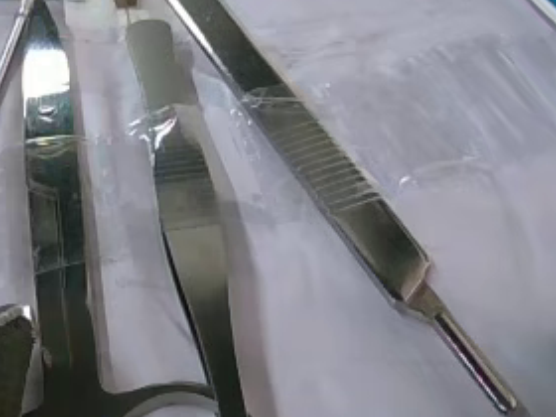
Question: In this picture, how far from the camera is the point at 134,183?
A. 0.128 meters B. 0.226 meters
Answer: A. 0.128 meters

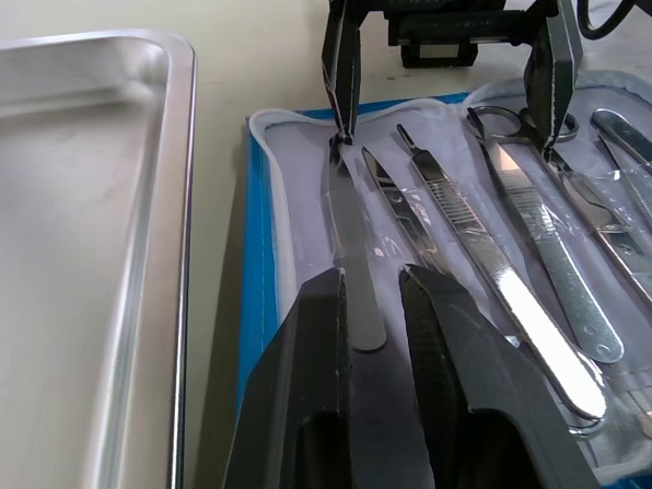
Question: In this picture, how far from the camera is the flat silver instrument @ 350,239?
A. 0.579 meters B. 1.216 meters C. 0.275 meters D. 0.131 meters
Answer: D. 0.131 meters

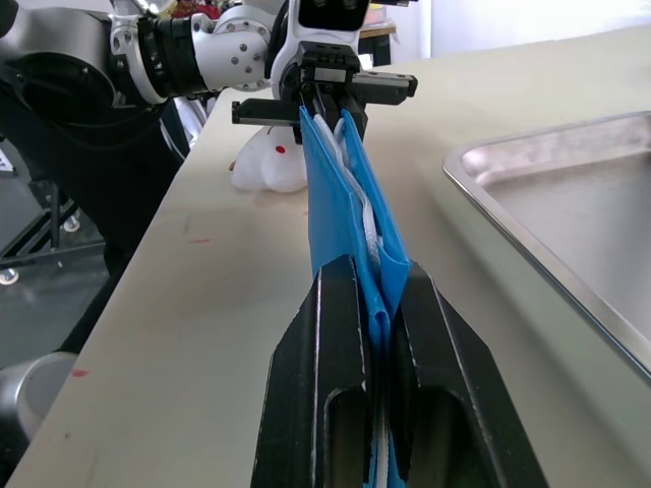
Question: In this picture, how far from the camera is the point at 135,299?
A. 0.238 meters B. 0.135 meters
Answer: A. 0.238 meters

